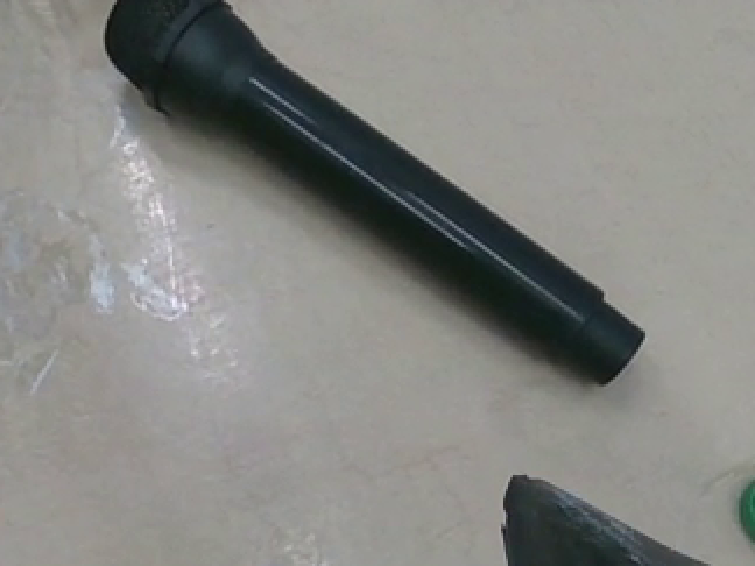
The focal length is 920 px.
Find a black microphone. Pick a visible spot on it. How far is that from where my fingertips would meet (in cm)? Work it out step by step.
Where the fingertips would meet: at (238, 502), depth ~ 14.9 cm
Black microphone: at (173, 38), depth ~ 33.6 cm
Forward = object depth - fingertip depth = 33.6 - 14.9 = 18.7 cm
Right of the fingertips ~ -2.6 cm
Down from the fingertips ~ -14.8 cm
Straight-line distance = sqrt(forward**2 + right**2 + down**2) = sqrt(18.7**2 + (-2.6)**2 + (-14.8)**2) = 24.0 cm
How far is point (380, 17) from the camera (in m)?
0.392
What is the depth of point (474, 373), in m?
0.346
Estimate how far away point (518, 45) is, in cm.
38.7
